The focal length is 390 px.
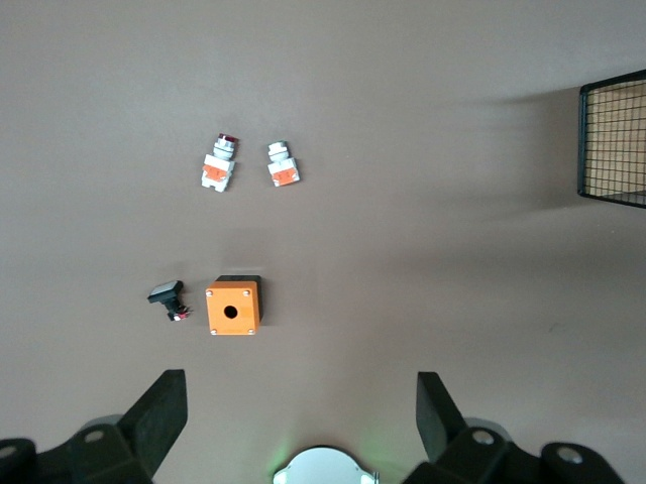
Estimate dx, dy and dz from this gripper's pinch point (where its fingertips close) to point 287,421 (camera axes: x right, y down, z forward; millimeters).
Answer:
(-61, 261, 553)

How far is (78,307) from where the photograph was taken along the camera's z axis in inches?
26.73

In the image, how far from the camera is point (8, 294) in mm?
678

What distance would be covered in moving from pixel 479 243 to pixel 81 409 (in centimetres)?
78.0

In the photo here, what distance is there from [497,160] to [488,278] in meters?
0.187

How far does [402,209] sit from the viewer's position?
61.0 centimetres

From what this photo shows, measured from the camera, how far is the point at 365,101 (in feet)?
1.879

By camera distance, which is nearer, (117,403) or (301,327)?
(301,327)

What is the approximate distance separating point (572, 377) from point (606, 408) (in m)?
0.088

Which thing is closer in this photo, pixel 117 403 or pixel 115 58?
pixel 115 58

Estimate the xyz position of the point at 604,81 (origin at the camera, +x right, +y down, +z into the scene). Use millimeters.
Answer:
(367, -218, 512)

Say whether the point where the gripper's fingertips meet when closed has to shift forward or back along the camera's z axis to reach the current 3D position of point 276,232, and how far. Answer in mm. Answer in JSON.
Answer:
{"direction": "forward", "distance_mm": 465}

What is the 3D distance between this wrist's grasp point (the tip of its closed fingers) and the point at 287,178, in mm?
448

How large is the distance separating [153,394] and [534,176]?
611 mm

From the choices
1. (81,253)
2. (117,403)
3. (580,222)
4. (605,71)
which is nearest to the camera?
(605,71)

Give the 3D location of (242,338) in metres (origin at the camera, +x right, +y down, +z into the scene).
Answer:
(-0.145, 0.160, 0.679)

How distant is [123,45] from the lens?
569mm

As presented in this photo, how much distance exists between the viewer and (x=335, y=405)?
0.703m

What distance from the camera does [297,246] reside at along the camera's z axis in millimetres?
633

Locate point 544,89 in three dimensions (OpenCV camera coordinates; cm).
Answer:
(31.4, -22.6, 55.7)

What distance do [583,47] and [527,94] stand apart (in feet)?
0.303

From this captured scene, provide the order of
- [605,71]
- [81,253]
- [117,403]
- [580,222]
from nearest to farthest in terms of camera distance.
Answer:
[605,71]
[580,222]
[81,253]
[117,403]

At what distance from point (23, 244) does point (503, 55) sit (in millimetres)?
813

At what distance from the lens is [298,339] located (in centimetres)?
67.4

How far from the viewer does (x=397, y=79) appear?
22.17 inches

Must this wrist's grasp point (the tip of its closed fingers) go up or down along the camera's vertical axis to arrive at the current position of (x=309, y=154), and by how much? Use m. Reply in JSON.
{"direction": "up", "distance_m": 0.202}

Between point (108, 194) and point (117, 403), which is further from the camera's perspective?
point (117, 403)
